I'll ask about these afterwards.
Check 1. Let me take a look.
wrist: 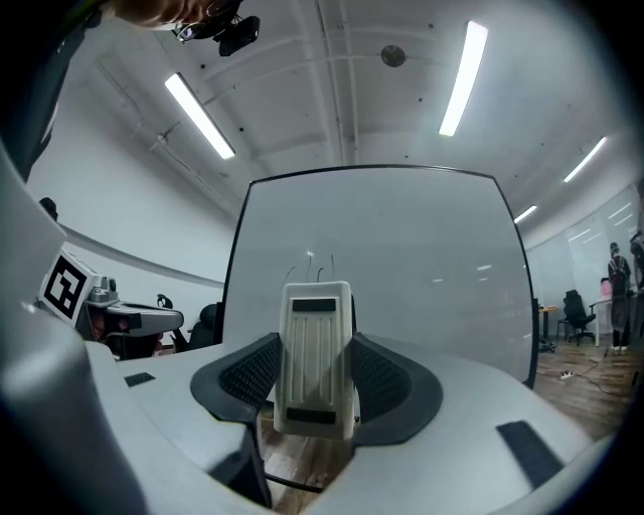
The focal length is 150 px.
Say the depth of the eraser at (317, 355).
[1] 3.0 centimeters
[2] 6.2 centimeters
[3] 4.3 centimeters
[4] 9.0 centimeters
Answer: 4
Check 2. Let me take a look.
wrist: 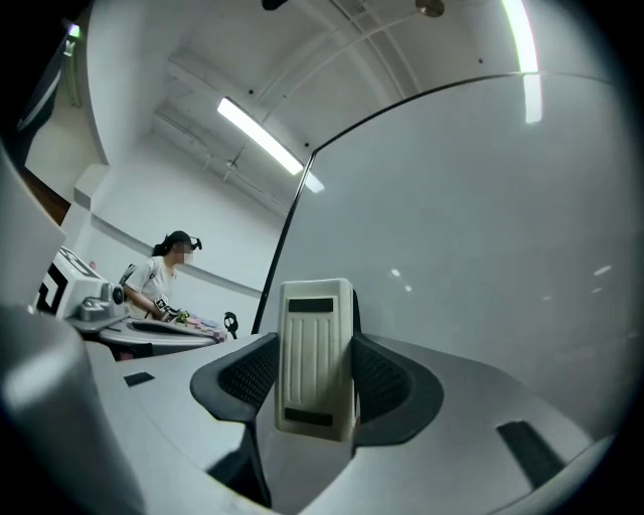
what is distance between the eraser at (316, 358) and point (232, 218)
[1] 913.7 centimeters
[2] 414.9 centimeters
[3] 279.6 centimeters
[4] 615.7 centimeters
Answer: 3
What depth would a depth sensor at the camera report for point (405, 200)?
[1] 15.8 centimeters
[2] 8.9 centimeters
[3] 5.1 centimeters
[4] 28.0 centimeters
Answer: 1
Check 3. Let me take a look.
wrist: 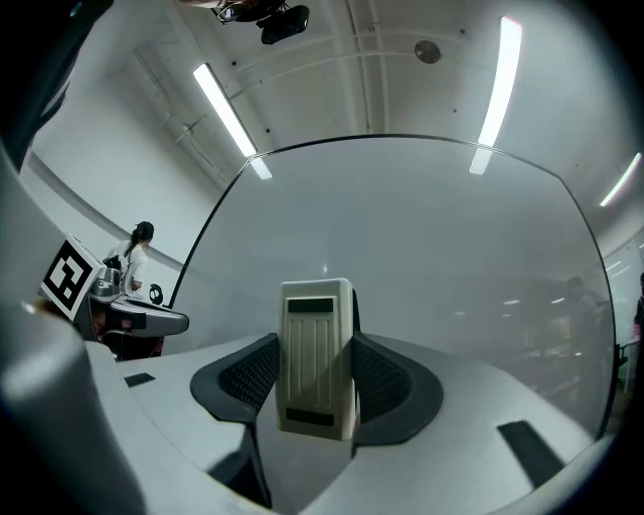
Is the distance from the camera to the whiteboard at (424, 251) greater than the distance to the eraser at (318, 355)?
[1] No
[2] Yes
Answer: 2
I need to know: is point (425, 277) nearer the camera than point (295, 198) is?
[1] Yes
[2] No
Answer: 1
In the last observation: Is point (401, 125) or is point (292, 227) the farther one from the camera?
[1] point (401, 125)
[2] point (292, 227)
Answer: 1
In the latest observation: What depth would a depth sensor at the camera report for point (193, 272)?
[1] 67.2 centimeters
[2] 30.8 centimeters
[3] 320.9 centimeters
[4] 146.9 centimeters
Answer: 2
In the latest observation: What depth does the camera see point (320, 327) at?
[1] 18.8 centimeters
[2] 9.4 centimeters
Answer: 2
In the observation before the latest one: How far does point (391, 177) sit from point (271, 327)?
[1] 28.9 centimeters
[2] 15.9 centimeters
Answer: 1
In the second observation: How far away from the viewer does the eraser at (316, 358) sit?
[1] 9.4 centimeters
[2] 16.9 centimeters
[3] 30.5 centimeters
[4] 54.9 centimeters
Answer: 1
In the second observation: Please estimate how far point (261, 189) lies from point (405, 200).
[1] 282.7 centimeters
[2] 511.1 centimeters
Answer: 1
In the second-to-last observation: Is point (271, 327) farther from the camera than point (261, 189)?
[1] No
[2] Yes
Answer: 1
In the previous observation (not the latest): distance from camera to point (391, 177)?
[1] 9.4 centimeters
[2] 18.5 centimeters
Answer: 2
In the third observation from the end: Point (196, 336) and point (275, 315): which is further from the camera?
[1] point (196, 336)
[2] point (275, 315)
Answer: 1
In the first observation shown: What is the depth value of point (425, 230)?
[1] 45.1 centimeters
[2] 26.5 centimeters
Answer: 1
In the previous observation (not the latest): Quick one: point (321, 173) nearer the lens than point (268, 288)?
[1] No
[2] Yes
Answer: 1
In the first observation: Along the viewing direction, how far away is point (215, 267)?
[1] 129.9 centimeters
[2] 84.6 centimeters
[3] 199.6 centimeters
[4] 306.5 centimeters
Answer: 4
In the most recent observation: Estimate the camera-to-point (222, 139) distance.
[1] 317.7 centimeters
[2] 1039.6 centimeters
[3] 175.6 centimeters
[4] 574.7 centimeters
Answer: 3
